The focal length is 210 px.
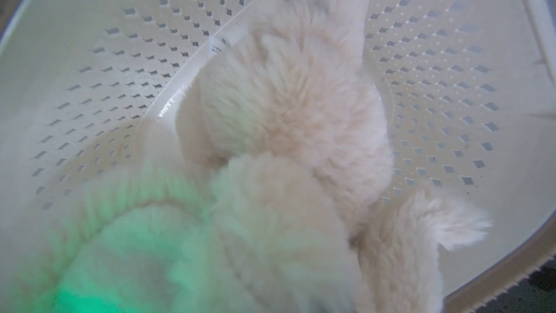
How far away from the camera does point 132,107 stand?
0.583 ft

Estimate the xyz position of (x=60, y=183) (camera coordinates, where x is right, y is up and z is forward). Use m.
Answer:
(-0.150, -0.022, 0.143)

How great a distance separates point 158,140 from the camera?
21.9 centimetres

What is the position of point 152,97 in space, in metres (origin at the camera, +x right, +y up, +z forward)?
(-0.112, 0.048, 0.191)

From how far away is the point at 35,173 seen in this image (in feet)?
0.403

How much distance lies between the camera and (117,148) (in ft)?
0.609

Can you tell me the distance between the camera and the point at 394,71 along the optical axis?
18.5cm

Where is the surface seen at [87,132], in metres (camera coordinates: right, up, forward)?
(-0.134, 0.013, 0.148)

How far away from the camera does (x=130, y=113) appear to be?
0.180 metres

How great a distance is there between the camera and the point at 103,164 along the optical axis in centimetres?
17.5

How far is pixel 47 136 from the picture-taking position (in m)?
0.119

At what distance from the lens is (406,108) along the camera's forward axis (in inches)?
7.60
